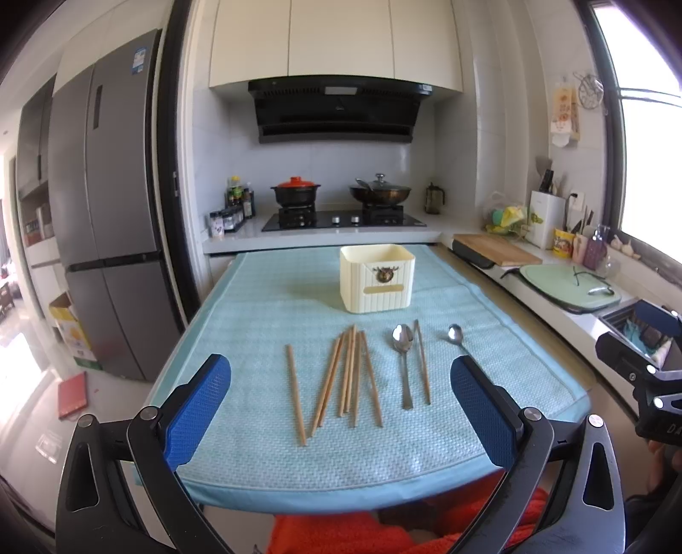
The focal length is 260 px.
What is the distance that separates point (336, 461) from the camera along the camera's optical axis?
0.27 m

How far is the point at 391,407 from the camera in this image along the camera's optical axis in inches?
13.87

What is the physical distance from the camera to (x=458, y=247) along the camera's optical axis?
917 millimetres

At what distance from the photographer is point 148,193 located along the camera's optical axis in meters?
0.80

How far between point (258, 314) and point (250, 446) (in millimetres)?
354

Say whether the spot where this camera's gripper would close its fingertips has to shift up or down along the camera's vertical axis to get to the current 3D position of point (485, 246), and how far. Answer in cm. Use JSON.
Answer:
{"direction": "up", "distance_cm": 15.8}

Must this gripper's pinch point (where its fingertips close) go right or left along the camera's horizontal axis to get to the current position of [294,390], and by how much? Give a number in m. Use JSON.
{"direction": "left", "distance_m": 0.069}

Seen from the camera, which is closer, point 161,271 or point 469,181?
point 161,271

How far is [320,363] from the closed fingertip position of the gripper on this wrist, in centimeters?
33.9

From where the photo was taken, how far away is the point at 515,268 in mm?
653

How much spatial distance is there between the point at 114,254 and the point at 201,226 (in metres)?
0.48

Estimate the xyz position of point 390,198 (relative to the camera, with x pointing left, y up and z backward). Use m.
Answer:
(-0.244, 0.393, -1.186)

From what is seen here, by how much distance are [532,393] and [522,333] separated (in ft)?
0.65

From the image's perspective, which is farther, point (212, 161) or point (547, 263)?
point (212, 161)

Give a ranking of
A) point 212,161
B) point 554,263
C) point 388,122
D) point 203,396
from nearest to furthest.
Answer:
point 203,396, point 554,263, point 212,161, point 388,122

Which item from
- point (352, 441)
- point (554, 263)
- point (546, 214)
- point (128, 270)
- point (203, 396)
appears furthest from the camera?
point (128, 270)

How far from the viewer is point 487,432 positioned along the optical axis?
0.07 m

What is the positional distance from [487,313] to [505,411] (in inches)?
23.80

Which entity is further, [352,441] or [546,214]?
[546,214]

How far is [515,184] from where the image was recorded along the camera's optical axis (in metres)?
0.99

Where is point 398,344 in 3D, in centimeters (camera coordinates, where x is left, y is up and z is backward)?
(-11.2, -11.7, -47.6)

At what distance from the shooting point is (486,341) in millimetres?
479

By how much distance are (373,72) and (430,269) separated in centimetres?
93.5

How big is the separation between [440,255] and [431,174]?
31.76 inches

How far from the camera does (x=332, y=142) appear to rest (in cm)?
138.0

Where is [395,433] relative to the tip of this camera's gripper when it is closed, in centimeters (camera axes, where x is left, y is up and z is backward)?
(-7.6, -16.8, -17.6)

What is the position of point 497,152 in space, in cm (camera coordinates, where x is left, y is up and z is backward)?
(-78.2, 64.0, -101.1)
